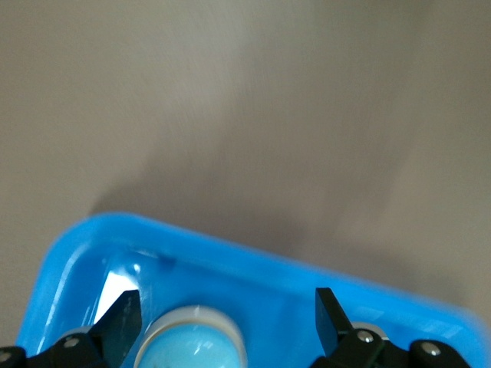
Question: Is the bell @ [192, 346] inside 16mm of the manipulator's finger tips? (Y/N)
Answer: N

Question: Sideways distance, fingertips to the tray @ [253, 264] in millimeters?
Answer: Right by 14mm

Question: In the camera on the hand, the tray @ [253, 264] is how much up or down from the gripper center line in millimeters?
Answer: Up by 17mm

